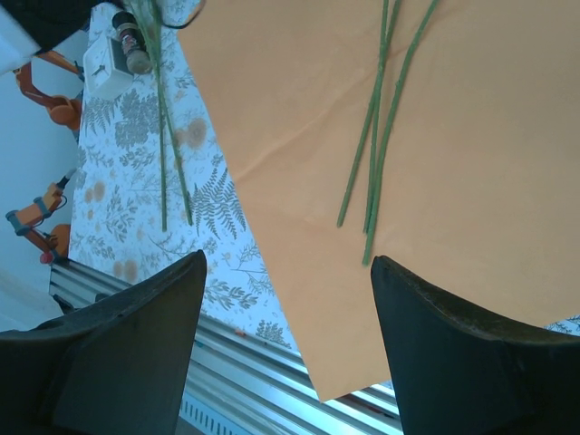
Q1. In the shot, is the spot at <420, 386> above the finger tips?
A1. No.

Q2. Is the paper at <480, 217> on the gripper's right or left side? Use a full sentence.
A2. To center on the paper, the arm must translate right.

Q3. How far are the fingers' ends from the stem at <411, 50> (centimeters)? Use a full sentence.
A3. The stem at <411, 50> sits 29.0 cm from the gripper's fingertips.

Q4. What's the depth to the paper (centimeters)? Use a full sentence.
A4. From the look of it, the paper is 30.7 cm from the camera.

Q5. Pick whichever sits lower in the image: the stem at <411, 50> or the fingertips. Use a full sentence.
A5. In the image, the fingertips appear lower than the stem at <411, 50>.

